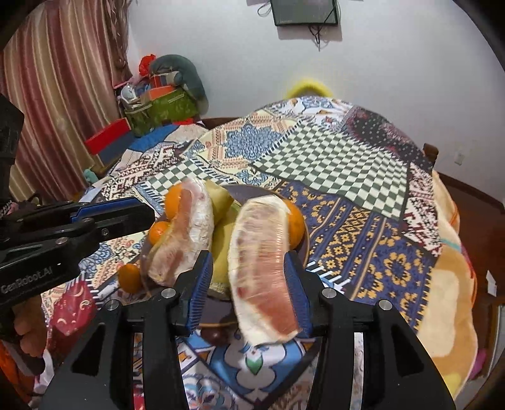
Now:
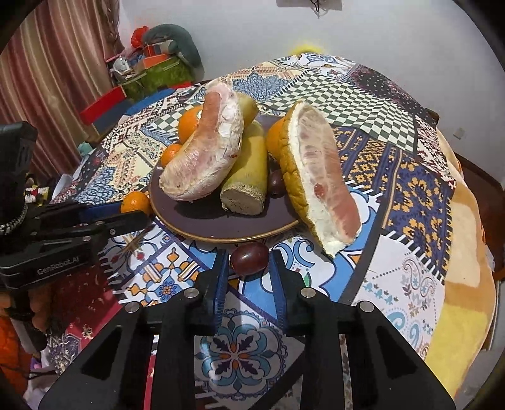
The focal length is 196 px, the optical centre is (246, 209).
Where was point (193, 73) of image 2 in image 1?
[198, 107]
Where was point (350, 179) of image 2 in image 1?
[320, 265]
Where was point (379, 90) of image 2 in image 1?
[374, 138]
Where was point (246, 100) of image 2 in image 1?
[221, 190]
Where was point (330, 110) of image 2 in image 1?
[319, 171]
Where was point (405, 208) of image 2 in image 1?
[372, 293]
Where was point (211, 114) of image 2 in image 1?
[185, 213]
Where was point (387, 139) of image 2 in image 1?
[373, 205]
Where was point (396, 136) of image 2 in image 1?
[383, 199]
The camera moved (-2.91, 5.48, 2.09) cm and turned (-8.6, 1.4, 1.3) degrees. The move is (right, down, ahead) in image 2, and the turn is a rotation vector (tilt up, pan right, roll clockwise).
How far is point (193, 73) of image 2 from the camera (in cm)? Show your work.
Match in image 1: (198, 107)
Lens distortion: too large to triangulate
Depth by eye ≈ 136.6 cm
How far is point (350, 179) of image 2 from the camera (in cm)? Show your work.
Match in image 1: (320, 265)
Lens distortion: too large to triangulate
Depth by eye ≈ 16.5 cm
